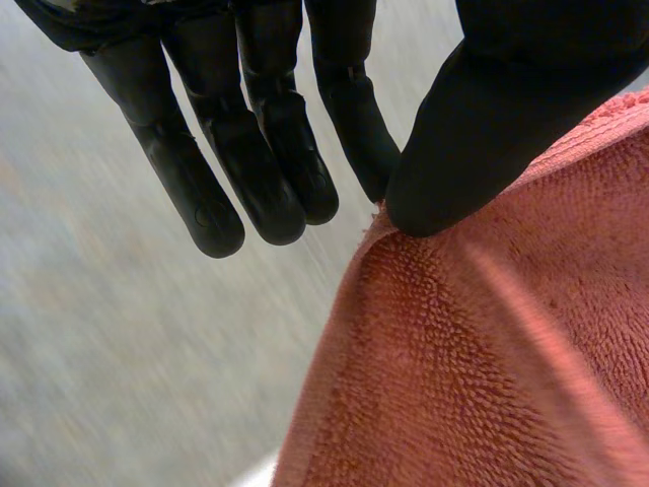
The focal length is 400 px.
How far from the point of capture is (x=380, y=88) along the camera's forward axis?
2.469ft

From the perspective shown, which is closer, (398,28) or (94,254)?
(94,254)

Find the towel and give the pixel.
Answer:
(478, 365)

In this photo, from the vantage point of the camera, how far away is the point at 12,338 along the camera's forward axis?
0.571 m

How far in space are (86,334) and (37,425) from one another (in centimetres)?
14.2

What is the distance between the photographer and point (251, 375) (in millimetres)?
659

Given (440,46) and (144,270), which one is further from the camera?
(440,46)

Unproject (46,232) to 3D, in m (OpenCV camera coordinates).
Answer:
(-0.417, -0.021, 0.589)

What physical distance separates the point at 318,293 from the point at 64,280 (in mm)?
396

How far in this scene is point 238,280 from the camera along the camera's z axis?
0.662 m

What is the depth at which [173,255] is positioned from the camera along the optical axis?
2.088ft

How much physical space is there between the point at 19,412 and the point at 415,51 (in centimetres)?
90.1

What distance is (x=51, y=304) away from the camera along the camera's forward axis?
0.586 meters

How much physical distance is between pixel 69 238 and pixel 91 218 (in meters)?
0.043

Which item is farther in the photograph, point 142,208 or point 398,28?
point 398,28

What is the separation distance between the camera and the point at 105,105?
620mm

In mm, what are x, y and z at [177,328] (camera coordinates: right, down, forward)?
(-235, 129, 632)

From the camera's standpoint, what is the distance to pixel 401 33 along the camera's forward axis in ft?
2.526
